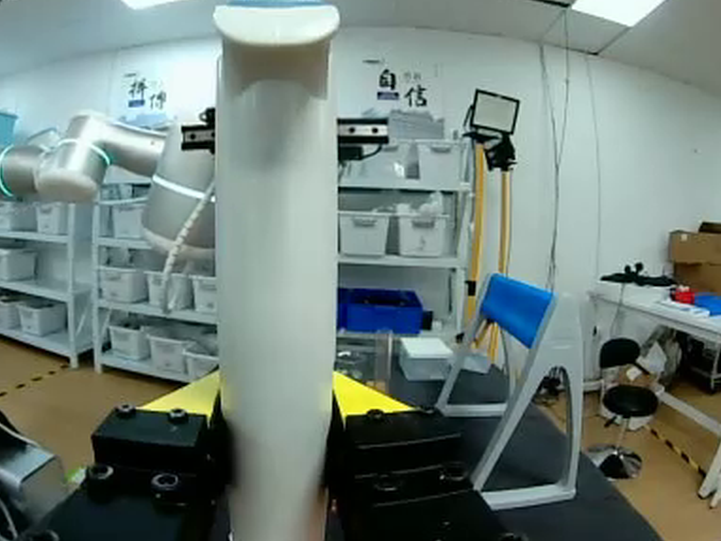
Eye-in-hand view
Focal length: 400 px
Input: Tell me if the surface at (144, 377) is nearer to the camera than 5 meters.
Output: yes
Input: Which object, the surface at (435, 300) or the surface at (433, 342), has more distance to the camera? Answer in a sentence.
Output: My answer is the surface at (435, 300).
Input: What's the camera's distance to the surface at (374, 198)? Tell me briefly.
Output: 2.60 meters or so.
